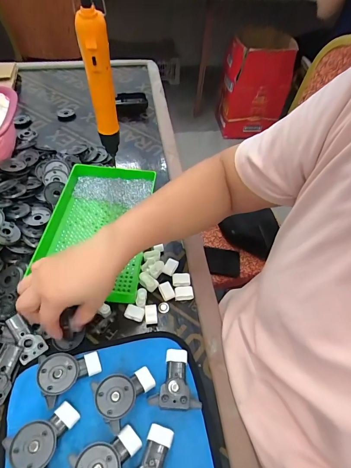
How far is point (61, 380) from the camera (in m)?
0.325
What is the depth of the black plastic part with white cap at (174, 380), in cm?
34.0
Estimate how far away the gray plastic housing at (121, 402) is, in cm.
32.6
